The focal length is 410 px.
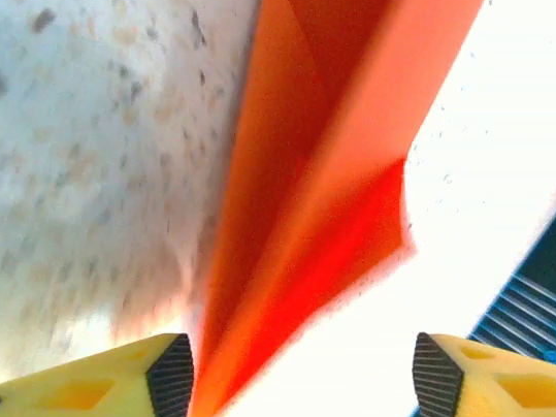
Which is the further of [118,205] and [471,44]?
[471,44]

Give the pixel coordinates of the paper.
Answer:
(317, 189)

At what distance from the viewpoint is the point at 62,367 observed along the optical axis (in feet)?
0.244

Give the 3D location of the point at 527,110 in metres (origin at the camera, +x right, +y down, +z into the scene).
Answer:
(0.153, -0.060, 0.238)

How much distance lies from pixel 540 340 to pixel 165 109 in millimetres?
646

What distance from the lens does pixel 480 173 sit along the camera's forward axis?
0.767 feet

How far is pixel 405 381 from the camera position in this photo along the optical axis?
377mm

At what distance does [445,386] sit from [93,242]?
0.250ft

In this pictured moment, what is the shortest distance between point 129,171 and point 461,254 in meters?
0.269

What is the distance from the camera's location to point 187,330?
0.120 m

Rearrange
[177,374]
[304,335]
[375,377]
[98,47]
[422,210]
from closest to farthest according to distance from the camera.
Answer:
1. [98,47]
2. [177,374]
3. [304,335]
4. [422,210]
5. [375,377]

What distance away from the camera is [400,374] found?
34.5 cm

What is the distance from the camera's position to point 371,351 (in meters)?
0.255

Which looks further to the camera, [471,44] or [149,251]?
[471,44]

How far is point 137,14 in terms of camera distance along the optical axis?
70 millimetres

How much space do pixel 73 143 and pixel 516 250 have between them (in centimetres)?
50.1

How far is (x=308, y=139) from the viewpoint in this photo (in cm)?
11.0

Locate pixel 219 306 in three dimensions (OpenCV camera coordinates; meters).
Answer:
(-0.017, 0.029, 0.121)
